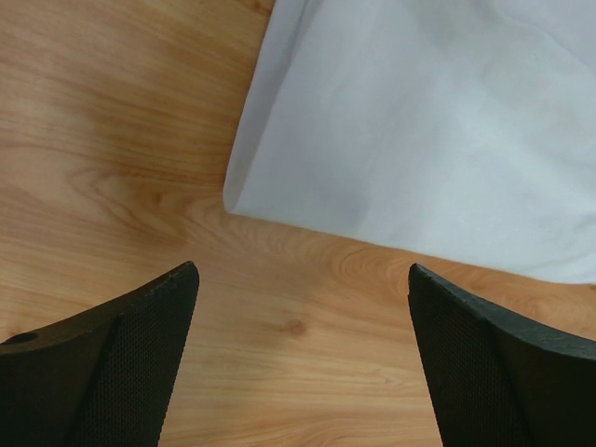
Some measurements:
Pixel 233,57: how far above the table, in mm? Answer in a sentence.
Pixel 233,57 is 0 mm above the table.

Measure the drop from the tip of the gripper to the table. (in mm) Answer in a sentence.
The tool tip's height over the table is 32 mm.

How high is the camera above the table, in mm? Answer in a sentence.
The camera is 146 mm above the table.

